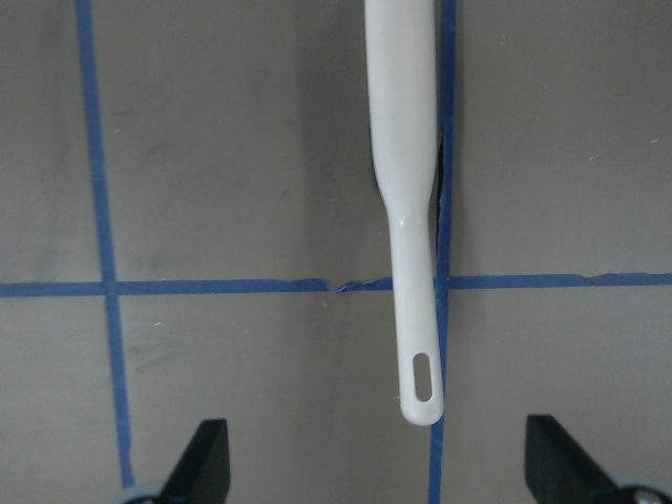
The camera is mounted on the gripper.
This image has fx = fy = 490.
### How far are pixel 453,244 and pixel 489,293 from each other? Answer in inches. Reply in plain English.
~1.9 inches

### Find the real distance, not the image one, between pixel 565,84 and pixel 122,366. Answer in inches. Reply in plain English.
Estimated: 14.8 inches.

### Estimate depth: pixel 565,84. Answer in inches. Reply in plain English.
Maybe 13.2 inches.

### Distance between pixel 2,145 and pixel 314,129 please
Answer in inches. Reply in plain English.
Straight line: 8.2 inches.

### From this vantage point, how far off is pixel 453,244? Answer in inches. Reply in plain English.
About 13.9 inches from the camera.

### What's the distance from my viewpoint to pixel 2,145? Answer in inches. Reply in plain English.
The depth is 12.7 inches.

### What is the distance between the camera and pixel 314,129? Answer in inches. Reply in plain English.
Looks like 13.1 inches.

